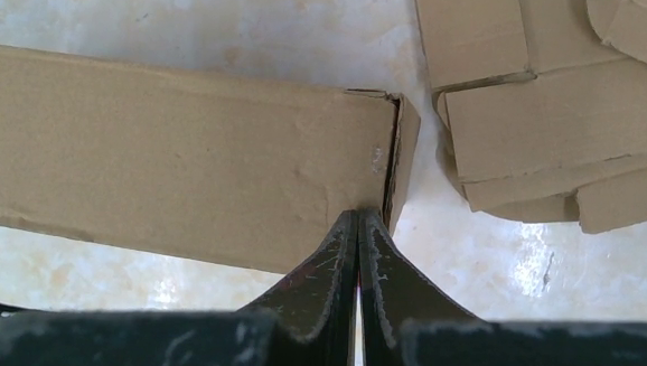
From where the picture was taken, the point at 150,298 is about 37.5 cm away.
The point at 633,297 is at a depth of 30.1 cm.
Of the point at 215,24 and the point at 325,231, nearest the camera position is the point at 325,231.
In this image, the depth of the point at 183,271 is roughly 36.7 cm.
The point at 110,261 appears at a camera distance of 37.9 cm.
